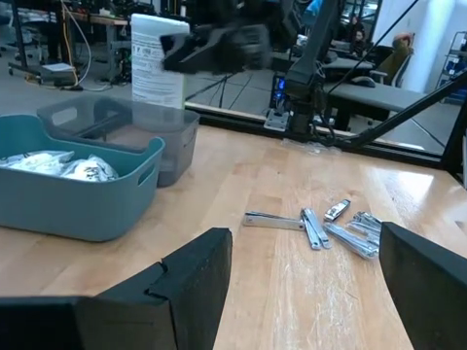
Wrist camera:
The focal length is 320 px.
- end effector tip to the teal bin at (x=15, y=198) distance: 0.315 m.
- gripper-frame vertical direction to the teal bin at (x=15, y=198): Down.
